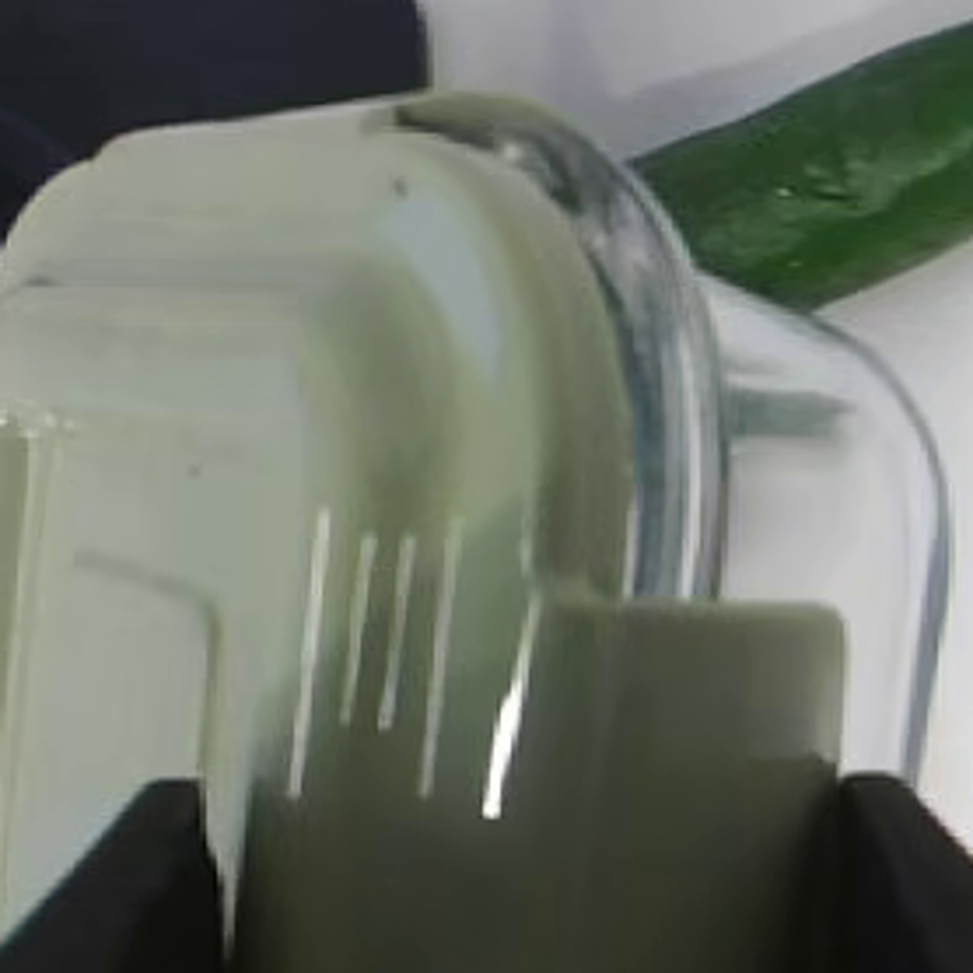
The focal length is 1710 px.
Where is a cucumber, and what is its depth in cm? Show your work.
Pixel: (820, 194)
Edge pixels: (861, 61), (943, 251)
Span in pixels = √((943 − 861)² + (251 − 61)²) = 207 px
Actual span ≈ 3.8 cm
Depth = focal length × actual span / span in pixels = 1710 × 3.8 / 207 = 31.4 cm
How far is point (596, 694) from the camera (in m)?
0.100
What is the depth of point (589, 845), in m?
0.101
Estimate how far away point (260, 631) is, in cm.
12.0
